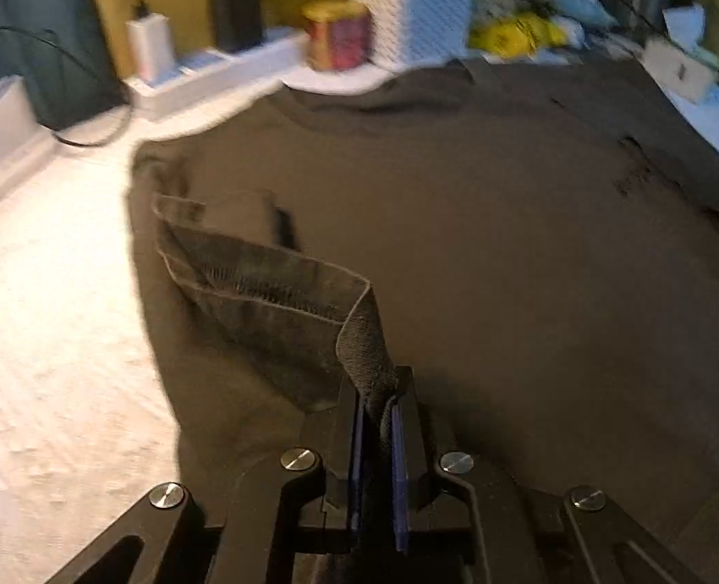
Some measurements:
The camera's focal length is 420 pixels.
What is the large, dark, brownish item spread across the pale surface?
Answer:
It is a garment that looks like a shirt.
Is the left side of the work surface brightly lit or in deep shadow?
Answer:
Brightly lit
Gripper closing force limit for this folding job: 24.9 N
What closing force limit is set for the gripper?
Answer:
24.9 N
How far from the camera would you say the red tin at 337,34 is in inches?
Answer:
12.8 inches
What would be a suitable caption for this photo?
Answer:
A gripper pinches a fold of dark fabric from a garment spread out on a pale surface.
